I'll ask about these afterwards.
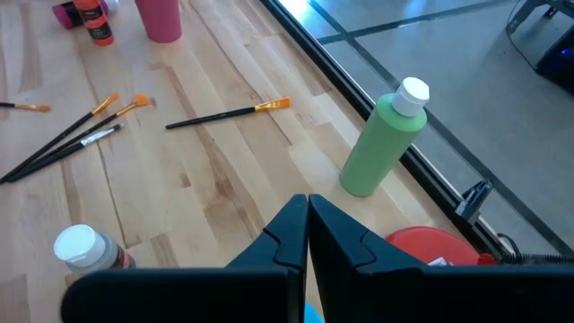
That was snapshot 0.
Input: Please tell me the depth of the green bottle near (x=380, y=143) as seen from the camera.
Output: 0.29 meters.
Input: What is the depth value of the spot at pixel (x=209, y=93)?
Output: 0.45 meters.
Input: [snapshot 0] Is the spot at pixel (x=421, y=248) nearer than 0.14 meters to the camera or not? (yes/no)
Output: No.
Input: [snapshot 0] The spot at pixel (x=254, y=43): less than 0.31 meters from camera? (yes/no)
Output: No.
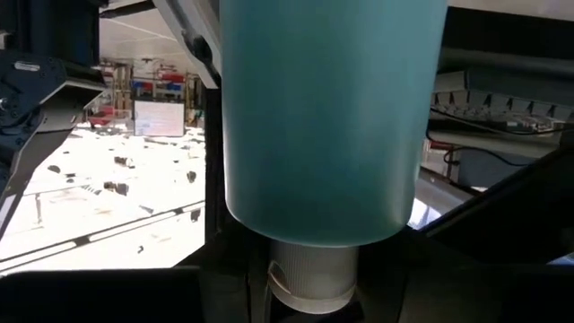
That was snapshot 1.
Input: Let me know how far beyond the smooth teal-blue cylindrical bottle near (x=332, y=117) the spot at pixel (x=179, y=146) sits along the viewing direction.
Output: 4.72 meters.
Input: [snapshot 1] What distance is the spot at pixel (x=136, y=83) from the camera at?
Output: 4.82 meters.
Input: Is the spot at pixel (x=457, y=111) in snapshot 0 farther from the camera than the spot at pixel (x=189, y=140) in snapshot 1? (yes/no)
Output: No.
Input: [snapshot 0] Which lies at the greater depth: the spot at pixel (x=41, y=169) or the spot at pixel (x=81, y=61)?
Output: The spot at pixel (x=81, y=61).
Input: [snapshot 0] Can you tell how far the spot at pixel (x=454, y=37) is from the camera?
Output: 2.23 meters.
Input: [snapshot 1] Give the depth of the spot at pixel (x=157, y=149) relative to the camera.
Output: 4.65 meters.
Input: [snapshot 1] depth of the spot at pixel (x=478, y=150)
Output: 0.53 meters.
